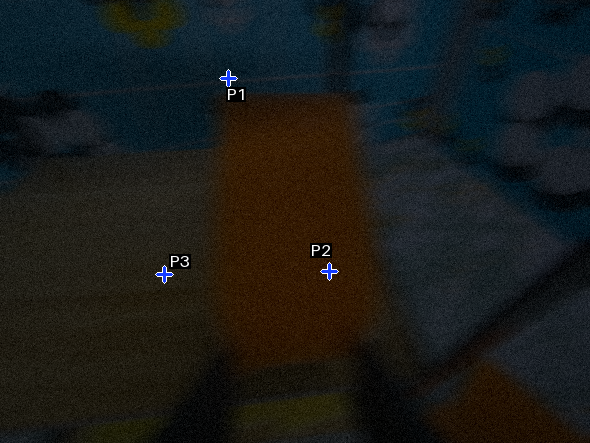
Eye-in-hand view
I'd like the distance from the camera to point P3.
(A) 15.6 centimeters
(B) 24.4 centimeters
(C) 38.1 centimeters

(A)

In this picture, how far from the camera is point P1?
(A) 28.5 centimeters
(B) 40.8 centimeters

(B)

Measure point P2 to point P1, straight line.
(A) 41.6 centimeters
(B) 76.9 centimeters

(A)

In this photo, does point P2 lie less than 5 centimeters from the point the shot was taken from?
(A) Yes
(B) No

(B)

